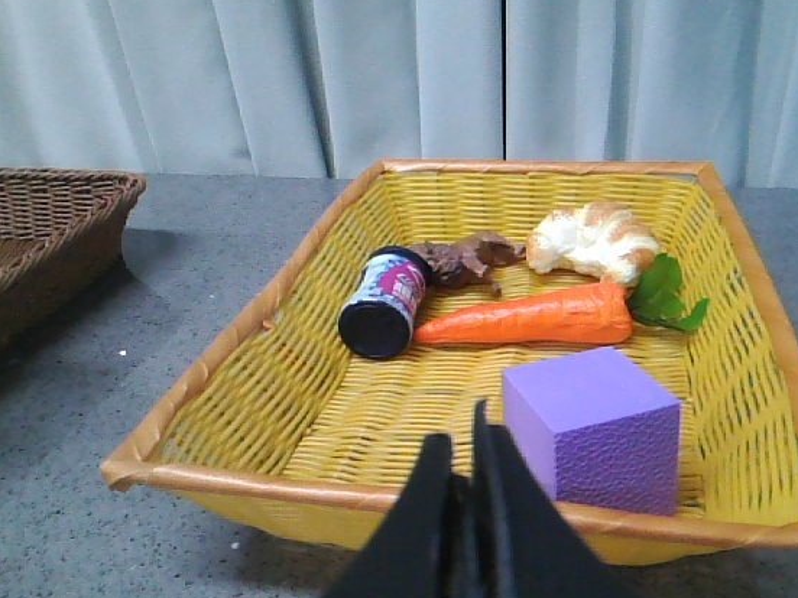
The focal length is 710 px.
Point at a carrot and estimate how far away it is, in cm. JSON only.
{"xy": [590, 312], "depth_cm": 45.6}
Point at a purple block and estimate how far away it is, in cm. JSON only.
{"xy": [593, 422], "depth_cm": 29.1}
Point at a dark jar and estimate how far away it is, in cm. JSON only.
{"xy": [378, 314], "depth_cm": 44.1}
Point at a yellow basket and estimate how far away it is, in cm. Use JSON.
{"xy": [291, 435], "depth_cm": 38.9}
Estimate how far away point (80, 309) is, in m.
0.549
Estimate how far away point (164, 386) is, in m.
0.461
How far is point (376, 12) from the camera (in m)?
0.686
